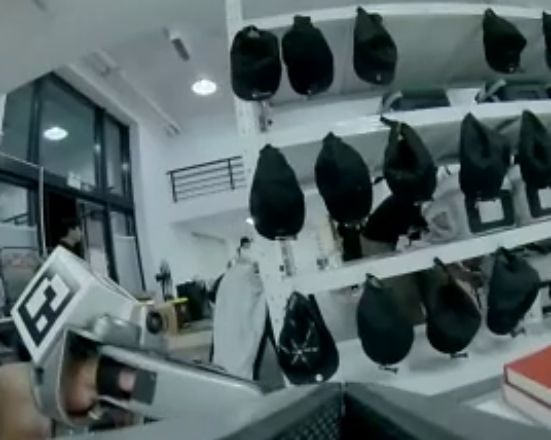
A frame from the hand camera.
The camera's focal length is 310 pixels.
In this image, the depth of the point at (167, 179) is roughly 6.82 m.
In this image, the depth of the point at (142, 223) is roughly 5.98 m.
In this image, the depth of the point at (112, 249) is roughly 5.17 m.
